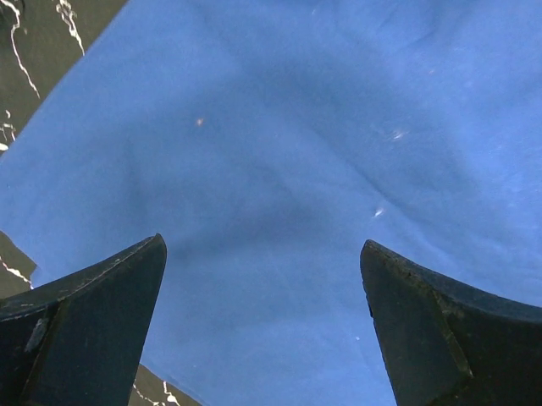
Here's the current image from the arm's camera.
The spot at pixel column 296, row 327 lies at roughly 0.222 metres from the camera.
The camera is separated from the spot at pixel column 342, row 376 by 0.239 metres.
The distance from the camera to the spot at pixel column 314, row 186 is 0.195 metres.
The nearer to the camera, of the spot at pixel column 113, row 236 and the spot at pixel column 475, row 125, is the spot at pixel column 475, row 125.
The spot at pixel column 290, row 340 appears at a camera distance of 0.228 metres.
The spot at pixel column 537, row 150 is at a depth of 0.182 metres.
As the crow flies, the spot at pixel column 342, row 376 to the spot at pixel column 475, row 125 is 0.188 metres.
